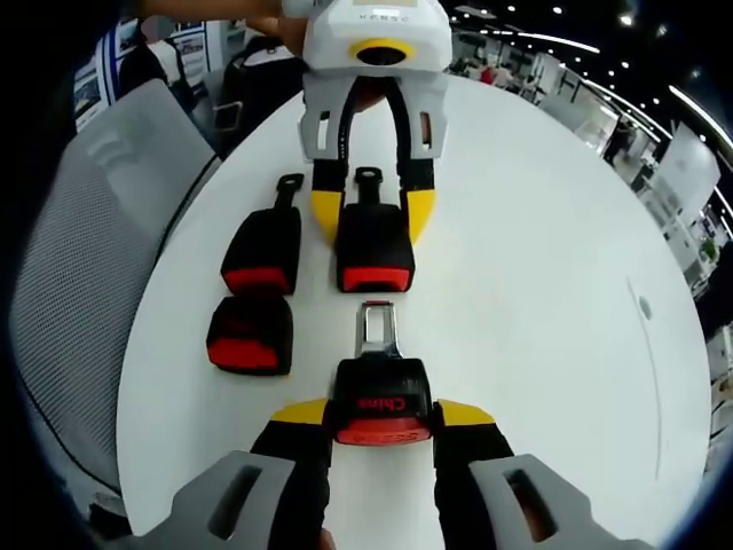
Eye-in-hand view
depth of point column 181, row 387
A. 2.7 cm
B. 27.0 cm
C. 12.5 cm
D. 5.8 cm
C
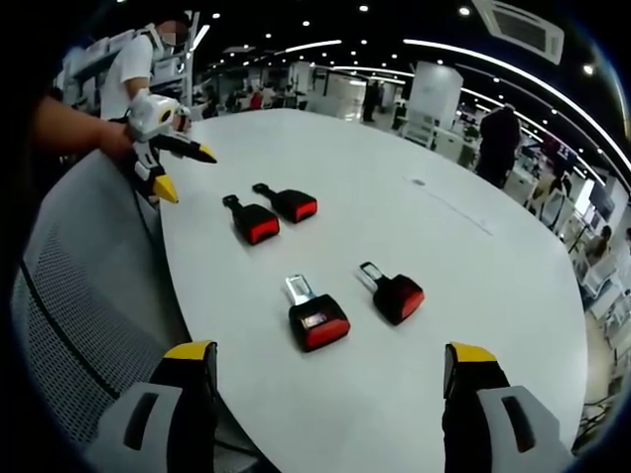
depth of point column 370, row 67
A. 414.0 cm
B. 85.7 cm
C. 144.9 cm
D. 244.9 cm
A
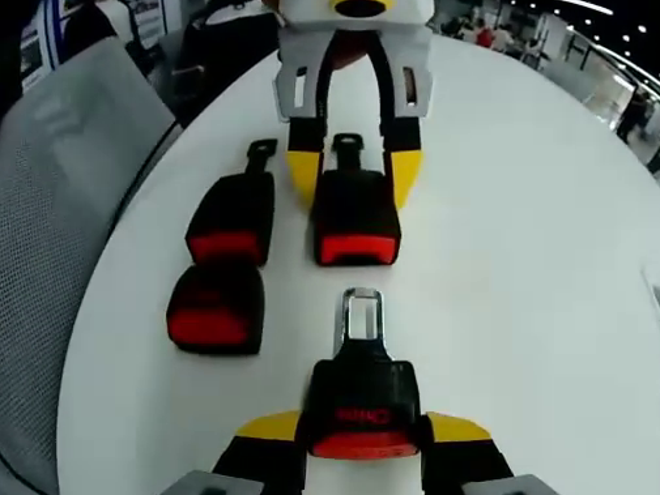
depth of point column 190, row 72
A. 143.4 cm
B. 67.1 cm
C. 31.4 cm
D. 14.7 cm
A
